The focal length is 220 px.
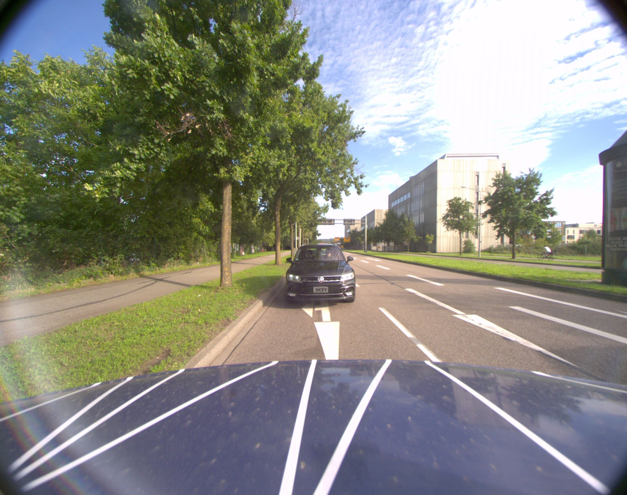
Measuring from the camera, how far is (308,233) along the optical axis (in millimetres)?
66412

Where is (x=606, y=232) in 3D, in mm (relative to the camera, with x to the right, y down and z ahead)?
(9637, -563, 7282)

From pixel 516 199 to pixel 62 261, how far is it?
115ft

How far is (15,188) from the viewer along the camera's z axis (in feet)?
23.7

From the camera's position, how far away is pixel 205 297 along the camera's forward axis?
266 inches

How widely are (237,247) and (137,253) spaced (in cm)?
1802

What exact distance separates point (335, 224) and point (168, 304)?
37.4 m

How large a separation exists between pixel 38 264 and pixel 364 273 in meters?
13.3

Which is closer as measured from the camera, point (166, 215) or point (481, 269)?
point (166, 215)

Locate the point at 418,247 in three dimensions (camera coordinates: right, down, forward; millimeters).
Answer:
(30949, -856, 65980)

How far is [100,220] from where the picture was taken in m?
10.4

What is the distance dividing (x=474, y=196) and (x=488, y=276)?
5682 cm

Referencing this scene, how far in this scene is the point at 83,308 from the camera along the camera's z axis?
552cm

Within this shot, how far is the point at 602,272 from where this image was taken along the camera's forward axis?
23.8 ft

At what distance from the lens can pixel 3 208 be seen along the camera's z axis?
7347 millimetres

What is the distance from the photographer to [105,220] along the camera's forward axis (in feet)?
34.5

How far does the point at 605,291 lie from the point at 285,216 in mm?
18545

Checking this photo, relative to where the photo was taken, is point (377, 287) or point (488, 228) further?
point (488, 228)

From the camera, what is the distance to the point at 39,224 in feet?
24.6

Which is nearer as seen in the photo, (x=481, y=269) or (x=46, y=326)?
(x=46, y=326)

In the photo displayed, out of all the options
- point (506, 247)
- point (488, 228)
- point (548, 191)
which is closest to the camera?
point (548, 191)

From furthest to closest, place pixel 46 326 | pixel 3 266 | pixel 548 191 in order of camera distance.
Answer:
pixel 548 191
pixel 3 266
pixel 46 326

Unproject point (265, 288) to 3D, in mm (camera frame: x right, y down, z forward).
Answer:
(-1769, 1372, 7873)
